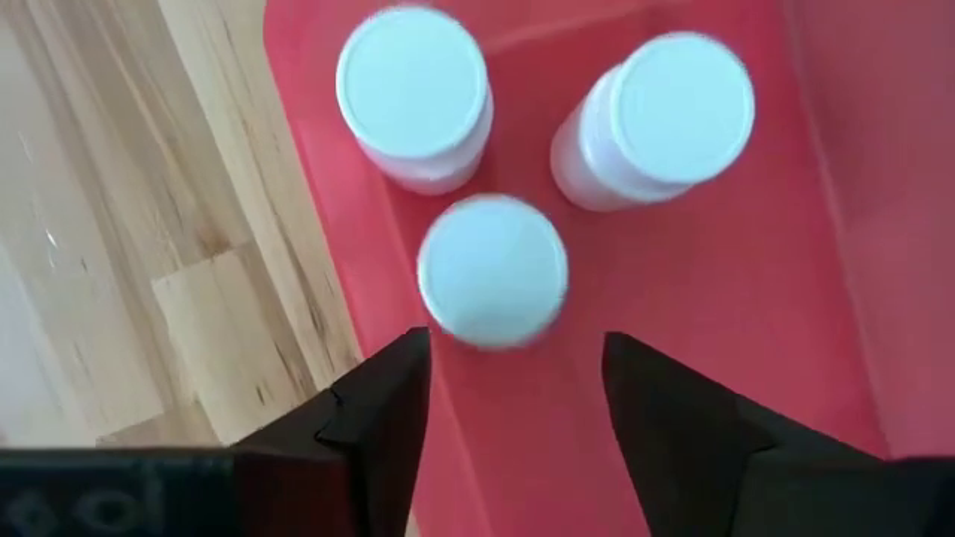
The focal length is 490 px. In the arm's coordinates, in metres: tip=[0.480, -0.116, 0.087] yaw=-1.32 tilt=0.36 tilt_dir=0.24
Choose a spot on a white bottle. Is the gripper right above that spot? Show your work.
White bottle: pixel (412, 90)
Spot straight below the gripper: (524, 353)
Offset right in the picture ~ -0.025 m
Offset up in the picture ~ 0.062 m
Picture right, in the arm's axes = (cos(yaw), sin(yaw)) = (cos(-1.32), sin(-1.32)) = (0.248, -0.969)
Picture up, in the arm's axes = (-sin(yaw), cos(yaw)) = (0.969, 0.248)
Move = offset right * picture right + offset up * picture up = -0.025 * (0.248, -0.969) + 0.062 * (0.969, 0.248) = (0.054, 0.040) m
New position = tip + move = (0.480, -0.116) + (0.054, 0.040) = (0.534, -0.076) m
Distance to move = sqrt(0.054**2 + 0.040**2) = 0.067 m
Lined up (within 0.02 m)? 0.067 >= 0.02, so no
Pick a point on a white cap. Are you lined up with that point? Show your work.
White cap: pixel (493, 255)
Spot straight below the gripper: (524, 353)
Offset right in the picture ~ -0.006 m
Offset up in the picture ~ 0.023 m
Picture right, in the arm's axes = (cos(yaw), sin(yaw)) = (cos(-1.32), sin(-1.32)) = (0.248, -0.969)
Picture up, in the arm's axes = (-sin(yaw), cos(yaw)) = (0.969, 0.248)
Move = offset right * picture right + offset up * picture up = -0.006 * (0.248, -0.969) + 0.023 * (0.969, 0.248) = (0.021, 0.012) m
New position = tip + move = (0.480, -0.116) + (0.021, 0.012) = (0.501, -0.104) m
Distance to move = sqrt(0.021**2 + 0.012**2) = 0.024 m
Lined up (within 0.02 m)? 0.024 >= 0.02, so no
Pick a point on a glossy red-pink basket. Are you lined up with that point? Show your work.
Glossy red-pink basket: pixel (773, 276)
Spot straight below the gripper: (524, 353)
Offset right in the picture ~ 0.107 m
Offset up in the picture ~ 0.018 m
Picture right, in the arm's axes = (cos(yaw), sin(yaw)) = (cos(-1.32), sin(-1.32)) = (0.248, -0.969)
Picture up, in the arm's axes = (-sin(yaw), cos(yaw)) = (0.969, 0.248)
Move = offset right * picture right + offset up * picture up = 0.107 * (0.248, -0.969) + 0.018 * (0.969, 0.248) = (0.044, -0.099) m
New position = tip + move = (0.480, -0.116) + (0.044, -0.099) = (0.524, -0.215) m
Distance to move = sqrt(0.044**2 + (-0.099)**2) = 0.108 m
Lined up (within 0.02 m)? 0.108 >= 0.02, so no
